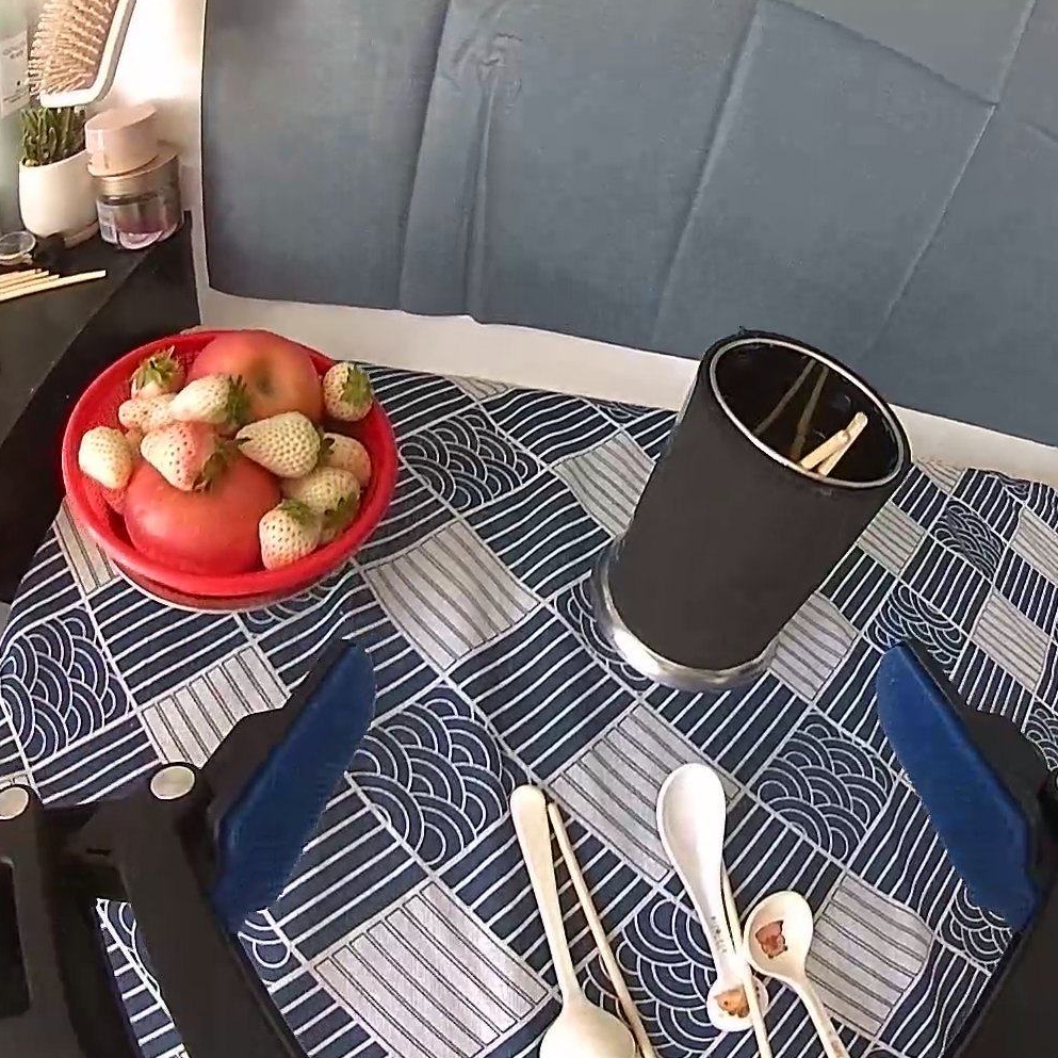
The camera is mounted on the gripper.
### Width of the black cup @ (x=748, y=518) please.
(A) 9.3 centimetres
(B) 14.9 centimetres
A

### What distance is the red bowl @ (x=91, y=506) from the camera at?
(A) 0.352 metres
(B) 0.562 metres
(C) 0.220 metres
C

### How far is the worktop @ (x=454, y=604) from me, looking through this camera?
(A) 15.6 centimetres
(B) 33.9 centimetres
B

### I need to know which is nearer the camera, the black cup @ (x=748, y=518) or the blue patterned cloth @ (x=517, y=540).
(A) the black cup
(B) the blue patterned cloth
A

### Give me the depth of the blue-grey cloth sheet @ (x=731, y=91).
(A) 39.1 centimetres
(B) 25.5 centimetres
A

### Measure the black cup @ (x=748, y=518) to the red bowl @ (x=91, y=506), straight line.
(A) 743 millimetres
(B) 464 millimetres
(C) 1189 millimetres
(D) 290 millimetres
D

